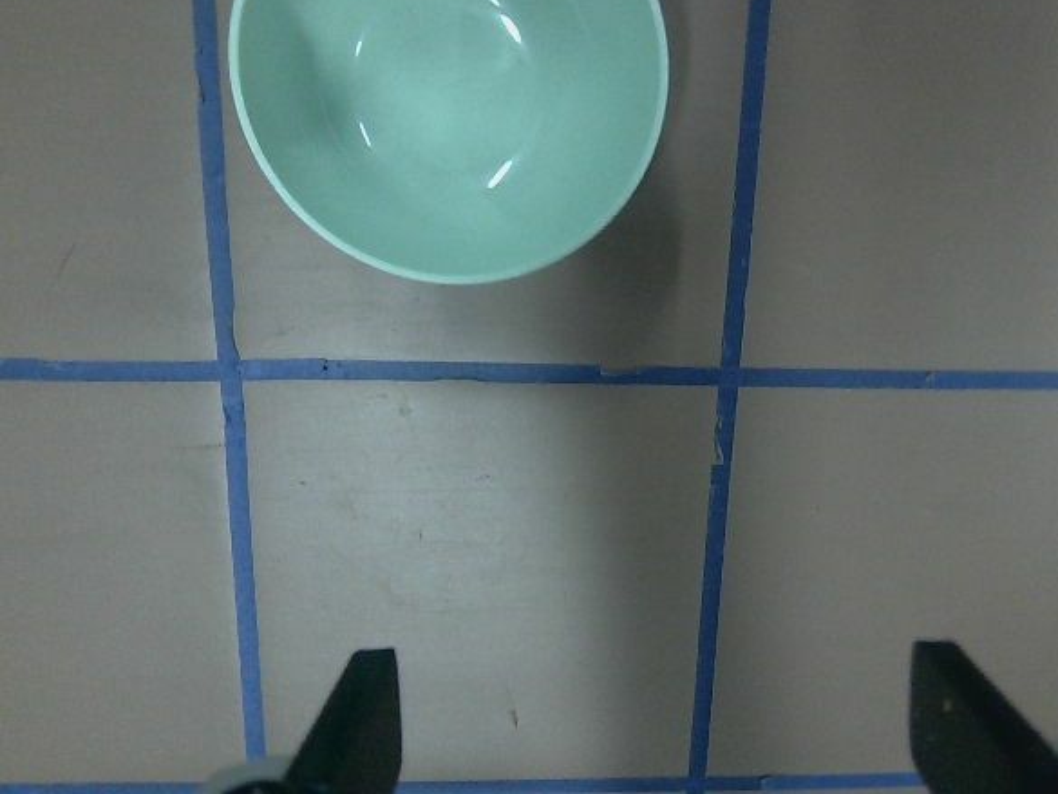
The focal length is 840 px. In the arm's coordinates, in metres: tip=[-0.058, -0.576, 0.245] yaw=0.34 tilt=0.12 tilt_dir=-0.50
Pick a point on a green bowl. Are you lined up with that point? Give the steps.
Green bowl: pixel (453, 87)
Going straight down, the gripper lands at: (571, 378)
Error right in the image ≈ -0.049 m
Error up in the image ≈ 0.136 m
Image right, in the arm's axes = (cos(yaw), sin(yaw)) = (cos(0.34), sin(0.34)) = (0.943, 0.333)
Image up, in the arm's axes = (-sin(yaw), cos(yaw)) = (-0.333, 0.943)
Move = error right × image right + error up × image up = -0.049 × (0.943, 0.333) + 0.136 × (-0.333, 0.943) = (-0.091, 0.112) m
Goal = tip + move = (-0.058, -0.576) + (-0.091, 0.112) = (-0.149, -0.464) m
Length of the move = √((-0.091)² + 0.112²) = 0.144 m
Lined up (within 0.02 m)? 0.144 ≥ 0.02, so no
